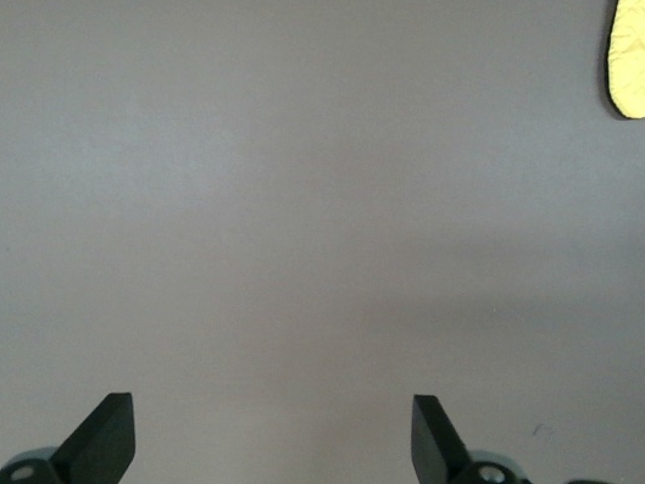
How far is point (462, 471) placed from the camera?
0.371 ft

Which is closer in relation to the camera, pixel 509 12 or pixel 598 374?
pixel 509 12

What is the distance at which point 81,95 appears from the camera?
23.12 inches

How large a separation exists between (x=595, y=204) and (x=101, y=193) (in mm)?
640

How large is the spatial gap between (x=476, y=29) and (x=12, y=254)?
0.66m

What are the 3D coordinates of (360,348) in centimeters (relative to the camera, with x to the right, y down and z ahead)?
(5.0, 14.1, 63.0)

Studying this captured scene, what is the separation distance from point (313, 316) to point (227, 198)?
19.1 centimetres

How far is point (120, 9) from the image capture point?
579 mm

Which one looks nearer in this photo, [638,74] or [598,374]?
[638,74]

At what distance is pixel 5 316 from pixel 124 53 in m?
0.38

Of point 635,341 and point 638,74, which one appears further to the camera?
point 635,341

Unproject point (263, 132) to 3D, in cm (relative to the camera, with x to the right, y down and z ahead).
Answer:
(-7.5, -13.9, 59.9)

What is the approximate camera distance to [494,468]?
0.359ft

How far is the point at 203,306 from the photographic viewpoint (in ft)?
2.03

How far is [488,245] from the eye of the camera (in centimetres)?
62.2

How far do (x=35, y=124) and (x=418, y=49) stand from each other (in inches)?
19.56

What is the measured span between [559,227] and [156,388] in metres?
0.57

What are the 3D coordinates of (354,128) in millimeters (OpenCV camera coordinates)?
(40, -144, 602)

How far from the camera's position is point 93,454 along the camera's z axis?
0.396 ft

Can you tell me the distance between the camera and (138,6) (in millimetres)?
580

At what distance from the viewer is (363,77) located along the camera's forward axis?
596 millimetres
